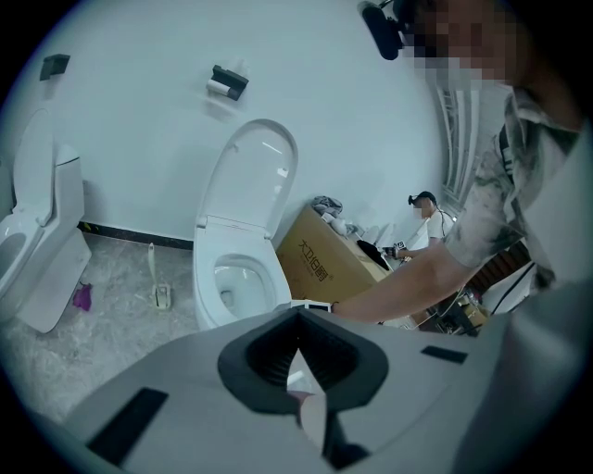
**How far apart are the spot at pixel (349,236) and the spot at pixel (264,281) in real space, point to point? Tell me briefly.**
About 31.7 in.

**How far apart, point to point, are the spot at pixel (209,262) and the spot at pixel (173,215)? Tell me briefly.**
Roughly 22.8 in in a straight line.

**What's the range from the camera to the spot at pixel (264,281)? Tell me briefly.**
Its depth is about 24.8 in.

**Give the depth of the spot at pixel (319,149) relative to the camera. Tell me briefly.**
Estimated at 33.5 in.

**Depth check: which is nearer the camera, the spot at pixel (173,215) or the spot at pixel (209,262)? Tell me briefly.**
The spot at pixel (209,262) is closest.

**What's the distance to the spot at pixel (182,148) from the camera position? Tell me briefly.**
Looks like 20.8 in.

